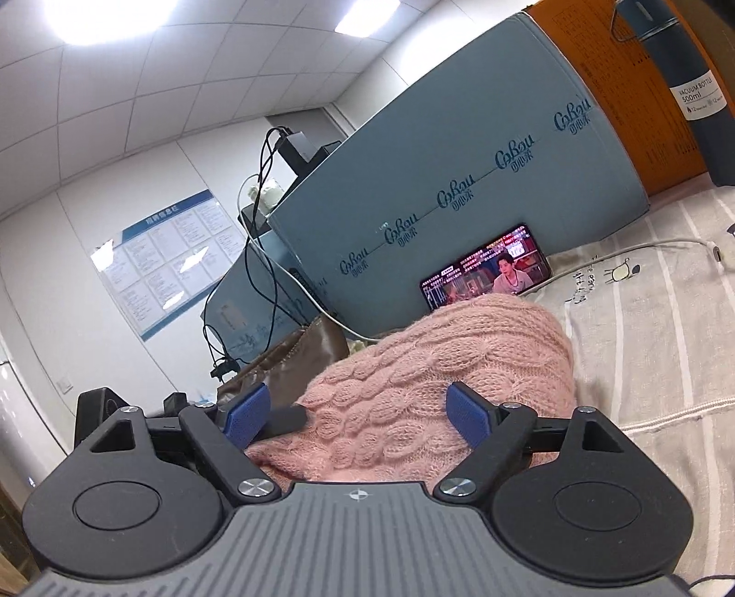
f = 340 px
depth offset the spot at (147,79) relative to the spot at (395,183):
1.200 m
depth offset the spot at (188,388) relative to the spot at (227,284):
1.322 m
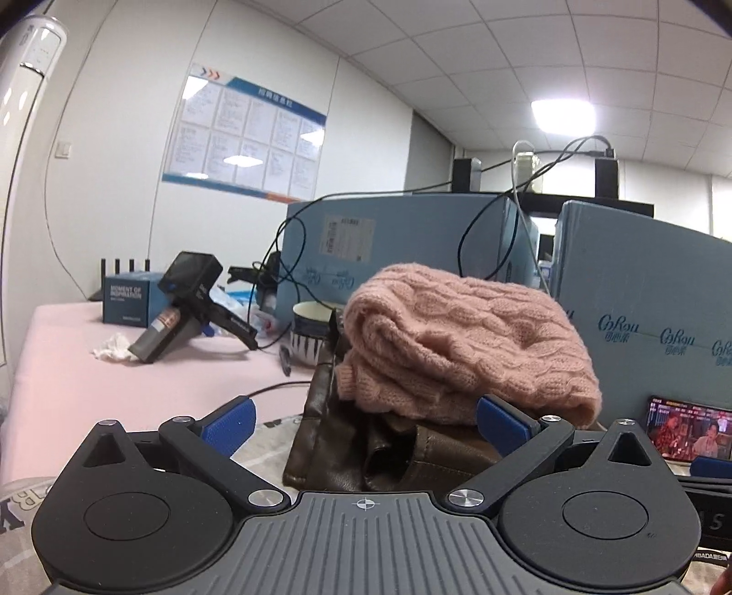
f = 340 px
depth offset the spot at (465,128) relative to the spot at (357,172):
0.668 m
depth offset the spot at (256,384) relative to the spot at (586,446):
0.322 m
